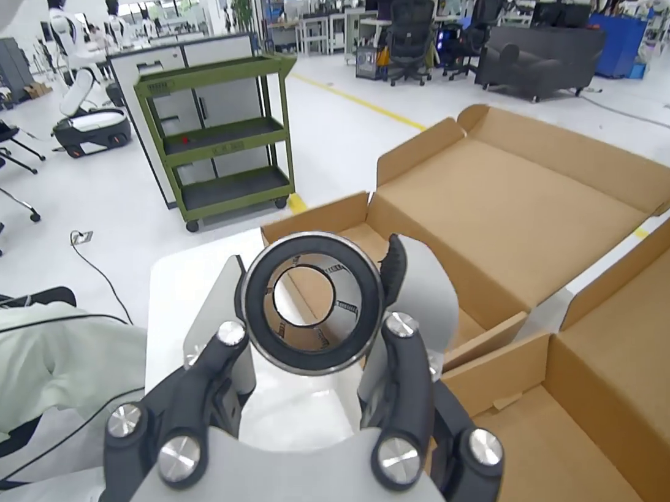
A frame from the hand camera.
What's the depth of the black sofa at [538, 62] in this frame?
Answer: 2303 millimeters.
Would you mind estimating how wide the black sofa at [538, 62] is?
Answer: 577 millimeters.
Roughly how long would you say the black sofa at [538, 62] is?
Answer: 1002 millimeters.
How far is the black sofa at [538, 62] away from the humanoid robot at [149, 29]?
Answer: 5066 millimeters.
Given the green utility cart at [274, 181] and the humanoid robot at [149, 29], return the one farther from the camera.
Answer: The humanoid robot.
